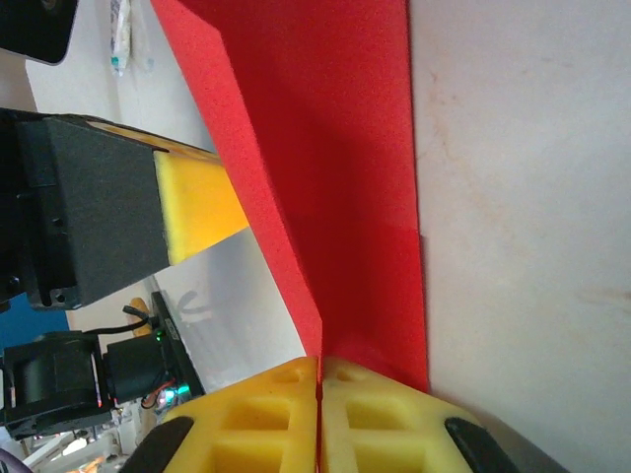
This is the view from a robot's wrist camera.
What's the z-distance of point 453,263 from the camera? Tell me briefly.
I'd say 7.3 centimeters.
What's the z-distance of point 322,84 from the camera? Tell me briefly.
I'd say 7.9 centimeters.
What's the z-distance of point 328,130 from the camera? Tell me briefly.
I'd say 8.2 centimeters.
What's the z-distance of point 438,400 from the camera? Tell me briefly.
I'd say 6.9 centimeters.
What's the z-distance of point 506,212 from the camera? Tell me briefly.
I'd say 6.2 centimeters.
